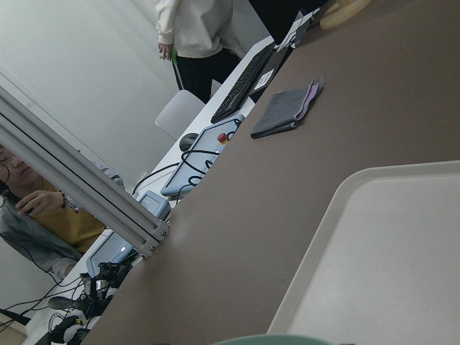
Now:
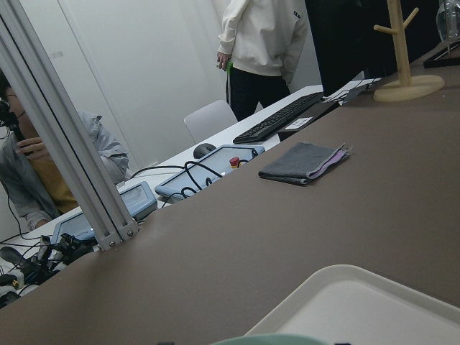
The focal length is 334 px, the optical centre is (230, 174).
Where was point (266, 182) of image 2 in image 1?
[261, 140]
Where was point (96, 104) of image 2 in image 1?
hidden
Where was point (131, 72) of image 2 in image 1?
[85, 100]
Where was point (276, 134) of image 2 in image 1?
[248, 98]
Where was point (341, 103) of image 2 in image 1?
[293, 45]
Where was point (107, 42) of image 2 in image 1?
[50, 80]
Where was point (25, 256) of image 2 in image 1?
[74, 298]
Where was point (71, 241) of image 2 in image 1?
[110, 267]
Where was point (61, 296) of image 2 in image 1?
[131, 307]
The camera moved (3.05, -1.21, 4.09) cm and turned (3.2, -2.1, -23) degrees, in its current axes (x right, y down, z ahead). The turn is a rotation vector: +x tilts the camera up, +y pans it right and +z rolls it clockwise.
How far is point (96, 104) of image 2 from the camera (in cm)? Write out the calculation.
Match in image 1: hidden, so can't triangulate
Estimated depth ≈ 237.3 cm
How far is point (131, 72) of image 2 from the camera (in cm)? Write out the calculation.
Match in image 1: (85, 100)
Lens distortion: small
Without the rotation = (85, 100) rotated by (-3.2, 2.1, 23) degrees = (136, 73)
Parallax in x = 136 - 131 = 5 px, too small to triangulate
Estimated depth ≈ 246.1 cm
